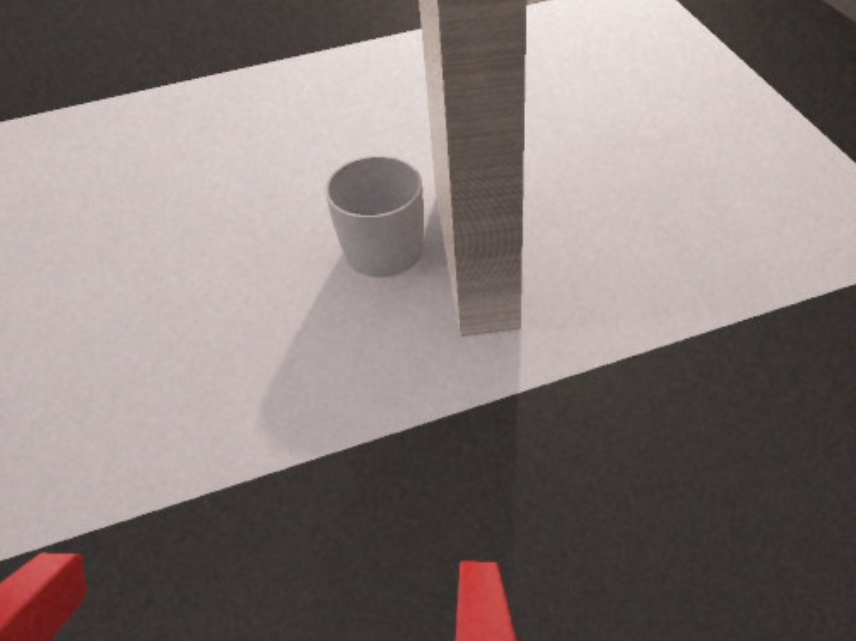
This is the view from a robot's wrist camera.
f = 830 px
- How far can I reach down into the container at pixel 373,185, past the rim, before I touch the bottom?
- Approximately 0.05 m.
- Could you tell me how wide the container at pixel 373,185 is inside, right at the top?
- Approximately 0.06 m.
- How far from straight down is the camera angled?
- Approximately 43 deg.
